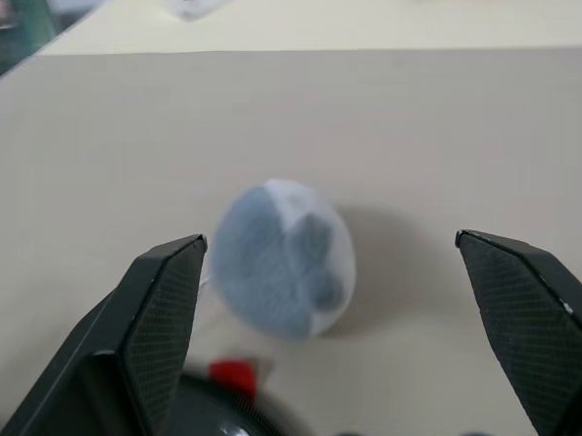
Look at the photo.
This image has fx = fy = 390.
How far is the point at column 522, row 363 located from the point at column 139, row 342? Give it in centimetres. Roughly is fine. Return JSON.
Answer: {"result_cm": 7}
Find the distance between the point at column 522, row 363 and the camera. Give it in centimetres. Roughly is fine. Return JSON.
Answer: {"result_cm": 8}
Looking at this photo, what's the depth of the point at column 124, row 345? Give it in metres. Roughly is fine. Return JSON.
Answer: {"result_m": 0.06}
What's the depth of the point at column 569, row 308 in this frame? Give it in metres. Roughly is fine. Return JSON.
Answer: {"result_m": 0.07}
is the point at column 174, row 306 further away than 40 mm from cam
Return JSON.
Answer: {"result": true}
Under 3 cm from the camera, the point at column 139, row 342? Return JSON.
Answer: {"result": false}
